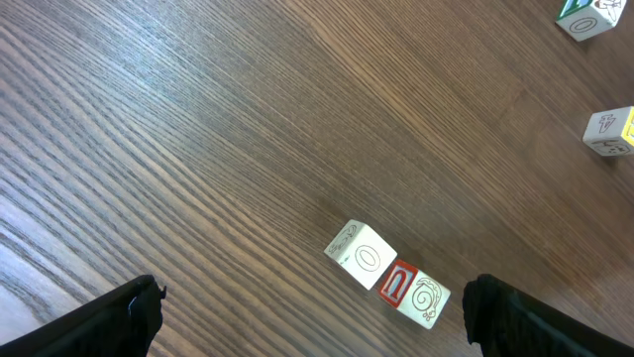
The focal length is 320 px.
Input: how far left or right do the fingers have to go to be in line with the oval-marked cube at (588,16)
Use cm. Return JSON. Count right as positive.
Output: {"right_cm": 22.2}
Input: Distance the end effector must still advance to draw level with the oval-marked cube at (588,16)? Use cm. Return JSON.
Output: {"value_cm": 22.3}
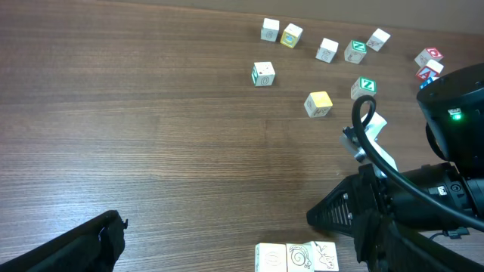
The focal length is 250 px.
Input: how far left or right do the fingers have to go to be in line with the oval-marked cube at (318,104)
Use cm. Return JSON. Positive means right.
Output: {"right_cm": 12.0}
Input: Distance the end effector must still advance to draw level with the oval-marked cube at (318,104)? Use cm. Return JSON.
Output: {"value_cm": 30.2}
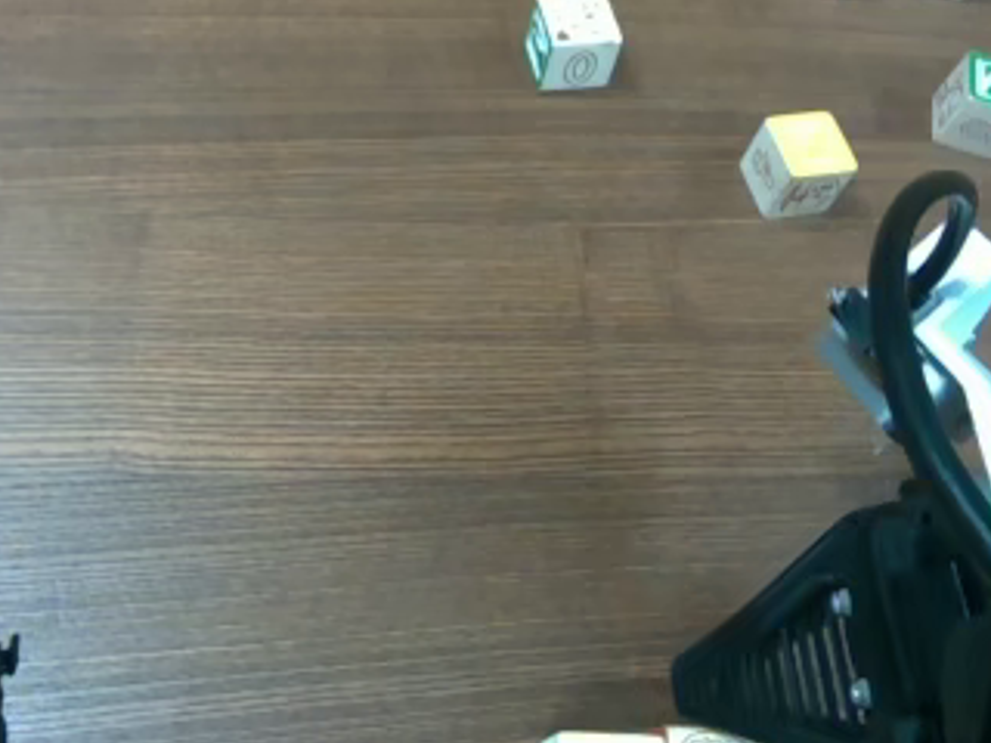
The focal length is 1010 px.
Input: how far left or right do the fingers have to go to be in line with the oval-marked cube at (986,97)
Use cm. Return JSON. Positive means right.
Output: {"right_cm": 21.0}
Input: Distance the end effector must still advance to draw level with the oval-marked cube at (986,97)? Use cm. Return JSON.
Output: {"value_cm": 34.8}
